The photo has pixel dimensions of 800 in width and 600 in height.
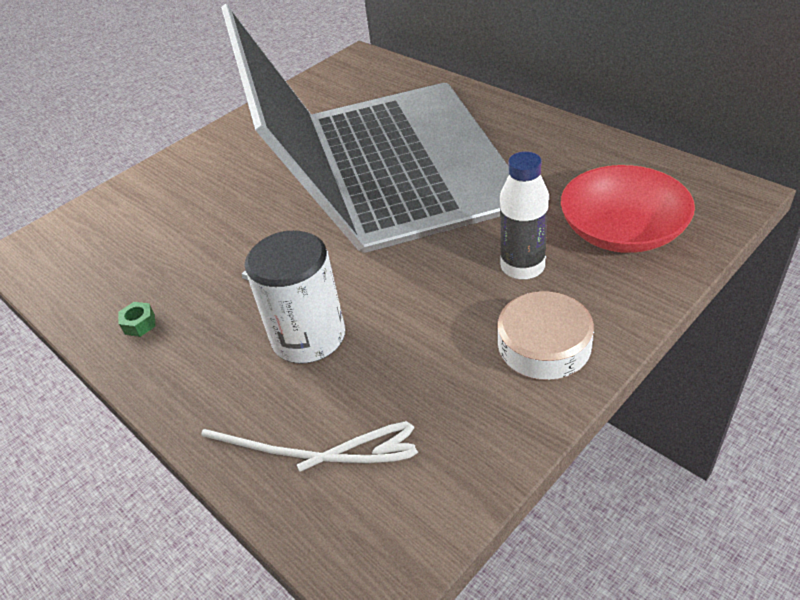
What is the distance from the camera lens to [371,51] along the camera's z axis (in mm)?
1141

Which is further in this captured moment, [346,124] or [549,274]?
[346,124]

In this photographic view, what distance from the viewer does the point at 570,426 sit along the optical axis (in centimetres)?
61.0

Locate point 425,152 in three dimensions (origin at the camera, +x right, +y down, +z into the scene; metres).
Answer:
(0.032, -0.184, 0.901)

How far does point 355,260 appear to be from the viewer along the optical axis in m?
0.79

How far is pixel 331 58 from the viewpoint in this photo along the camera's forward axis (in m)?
1.14

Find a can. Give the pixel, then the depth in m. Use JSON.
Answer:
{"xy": [296, 295], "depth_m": 0.625}

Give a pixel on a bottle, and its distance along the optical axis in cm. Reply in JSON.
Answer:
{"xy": [523, 217], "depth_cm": 68.6}

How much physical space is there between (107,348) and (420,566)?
0.40m

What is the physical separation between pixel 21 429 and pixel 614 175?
1306 mm

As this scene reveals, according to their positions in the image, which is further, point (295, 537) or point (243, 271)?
point (243, 271)

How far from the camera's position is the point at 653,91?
88.9 centimetres

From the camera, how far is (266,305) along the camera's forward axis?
639mm

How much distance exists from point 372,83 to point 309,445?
2.067 feet

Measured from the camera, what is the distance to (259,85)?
75.7 centimetres

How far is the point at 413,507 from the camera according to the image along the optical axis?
572 millimetres

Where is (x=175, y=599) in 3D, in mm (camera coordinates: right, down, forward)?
(-376, 501, 1207)

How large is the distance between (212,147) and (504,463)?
2.050 ft

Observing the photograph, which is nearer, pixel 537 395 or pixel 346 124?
pixel 537 395
